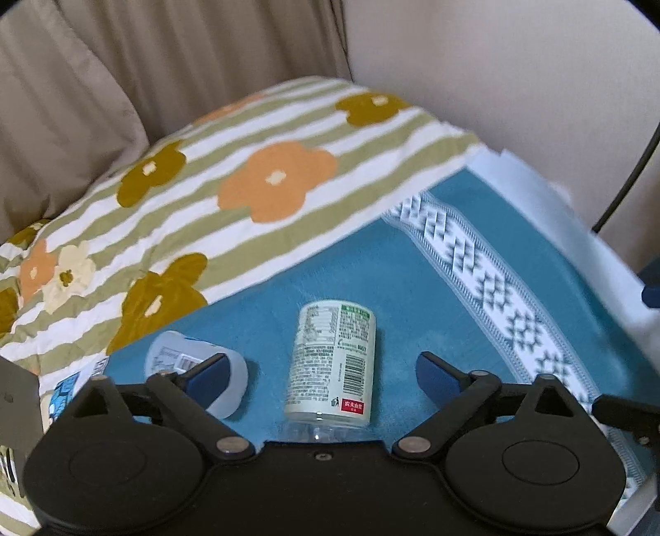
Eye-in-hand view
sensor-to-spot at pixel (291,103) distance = 87.3 cm.
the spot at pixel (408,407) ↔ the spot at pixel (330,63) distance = 135.0 cm.
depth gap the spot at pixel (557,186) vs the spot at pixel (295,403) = 41.6 cm.
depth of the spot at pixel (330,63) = 107.0 cm.
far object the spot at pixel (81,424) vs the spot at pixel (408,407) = The spot at pixel (408,407).
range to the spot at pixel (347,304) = 21.9 cm.
